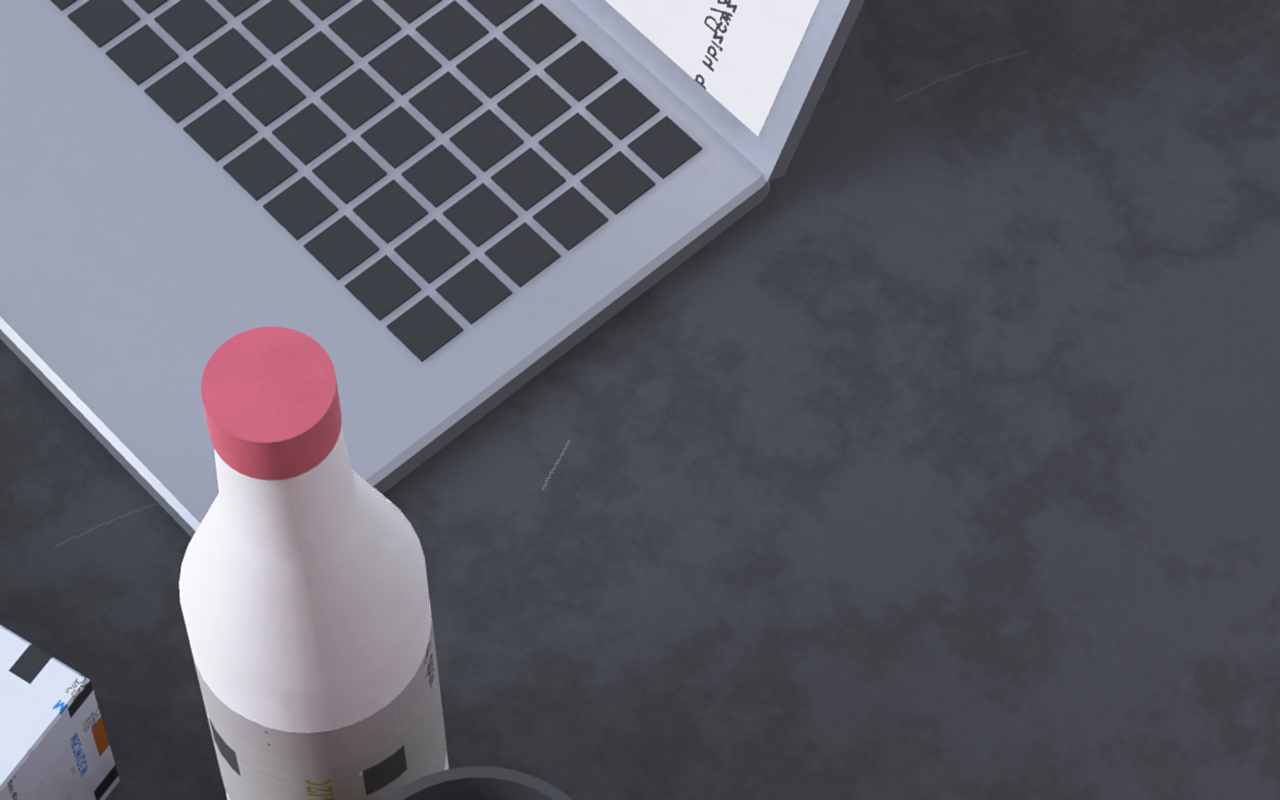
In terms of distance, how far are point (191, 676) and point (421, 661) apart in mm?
146

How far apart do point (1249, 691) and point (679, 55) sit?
0.846 feet

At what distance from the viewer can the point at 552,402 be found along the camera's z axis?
109.0cm

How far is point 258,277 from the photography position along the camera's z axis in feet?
3.603

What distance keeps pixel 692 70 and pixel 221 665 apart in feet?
1.001

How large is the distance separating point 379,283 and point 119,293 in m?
0.077

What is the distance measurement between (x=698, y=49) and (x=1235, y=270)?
0.570 ft

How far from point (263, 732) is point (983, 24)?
0.373 meters

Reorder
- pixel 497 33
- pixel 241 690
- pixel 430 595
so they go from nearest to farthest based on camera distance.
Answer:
pixel 241 690, pixel 430 595, pixel 497 33

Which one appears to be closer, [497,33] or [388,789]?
[388,789]

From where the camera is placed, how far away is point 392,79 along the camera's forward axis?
1.133 metres

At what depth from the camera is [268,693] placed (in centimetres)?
89.3

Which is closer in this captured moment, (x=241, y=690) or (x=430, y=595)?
(x=241, y=690)

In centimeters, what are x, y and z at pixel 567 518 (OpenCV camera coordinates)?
(-2.1, 3.4, 107.0)

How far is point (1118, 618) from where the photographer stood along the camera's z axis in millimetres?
1053

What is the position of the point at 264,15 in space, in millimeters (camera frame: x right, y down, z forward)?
(-116, -118, 1145)

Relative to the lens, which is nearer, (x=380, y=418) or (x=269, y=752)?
(x=269, y=752)

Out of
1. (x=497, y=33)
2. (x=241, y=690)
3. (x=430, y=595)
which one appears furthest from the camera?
(x=497, y=33)

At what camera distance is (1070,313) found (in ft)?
3.624

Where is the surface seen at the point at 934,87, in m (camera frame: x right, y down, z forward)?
(0.091, -0.096, 1.147)

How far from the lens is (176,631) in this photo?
105.2 cm

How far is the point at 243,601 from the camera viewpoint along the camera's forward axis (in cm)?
87.5

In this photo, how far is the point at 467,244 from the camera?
1104mm
